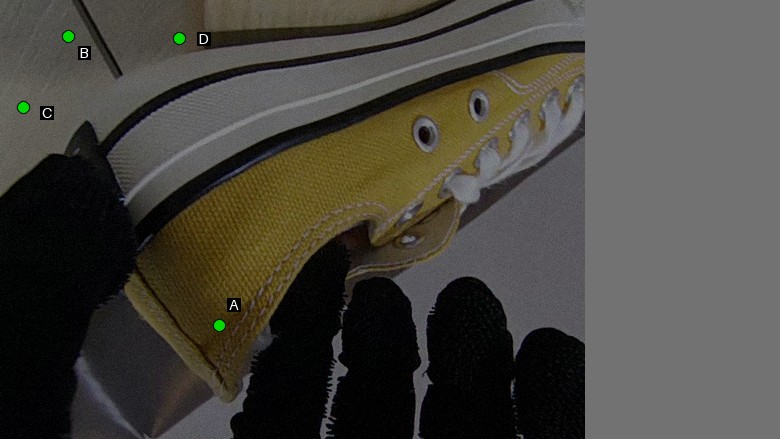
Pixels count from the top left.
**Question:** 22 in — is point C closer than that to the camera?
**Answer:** Yes.

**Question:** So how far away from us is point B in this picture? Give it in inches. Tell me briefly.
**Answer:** 12.1 in.

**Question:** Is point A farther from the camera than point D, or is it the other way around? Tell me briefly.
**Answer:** It would be point D.

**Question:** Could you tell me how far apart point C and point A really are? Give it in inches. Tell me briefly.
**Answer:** Straight line: 12.2 in.

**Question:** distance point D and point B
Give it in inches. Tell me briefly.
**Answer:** Estimated: 2.8 in.

